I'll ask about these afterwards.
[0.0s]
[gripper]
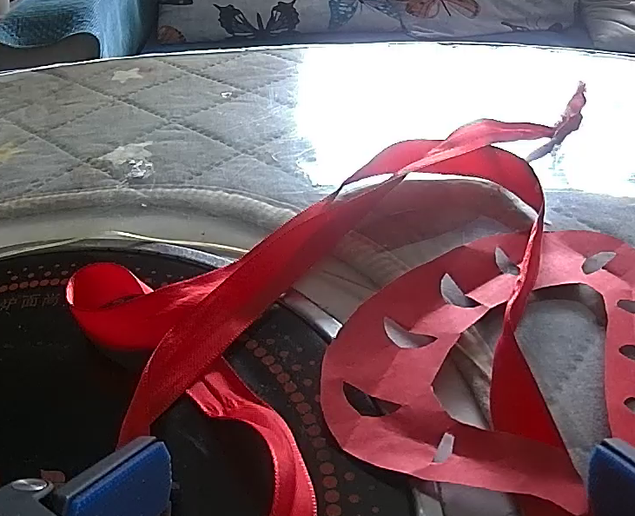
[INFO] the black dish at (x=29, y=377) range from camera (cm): 17
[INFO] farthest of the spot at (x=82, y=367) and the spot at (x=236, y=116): spot at (x=236, y=116)
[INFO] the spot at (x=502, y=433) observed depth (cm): 15
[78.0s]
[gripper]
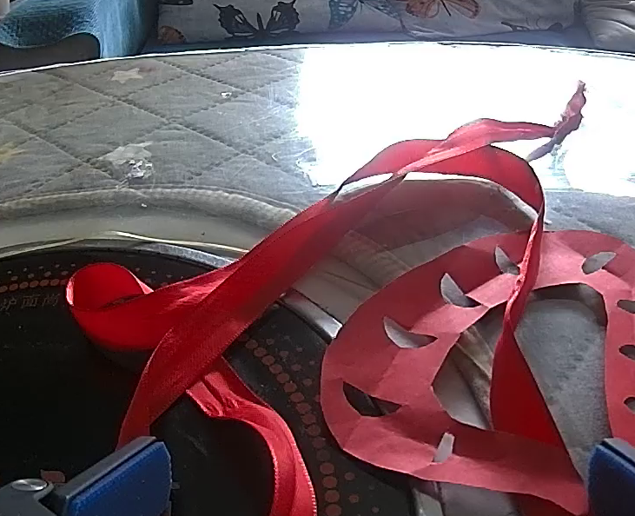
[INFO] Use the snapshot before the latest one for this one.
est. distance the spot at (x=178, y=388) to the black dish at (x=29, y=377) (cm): 6
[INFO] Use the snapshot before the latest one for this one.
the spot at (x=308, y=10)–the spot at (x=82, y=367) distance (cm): 97
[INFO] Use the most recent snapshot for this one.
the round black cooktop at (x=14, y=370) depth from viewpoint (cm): 17
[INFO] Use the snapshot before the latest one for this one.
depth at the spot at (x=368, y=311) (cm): 19
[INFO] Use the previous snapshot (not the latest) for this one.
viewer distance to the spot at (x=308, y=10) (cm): 100
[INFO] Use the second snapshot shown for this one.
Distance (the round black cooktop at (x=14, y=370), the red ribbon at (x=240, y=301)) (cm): 8
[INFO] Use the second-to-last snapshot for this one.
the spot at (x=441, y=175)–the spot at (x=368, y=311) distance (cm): 9
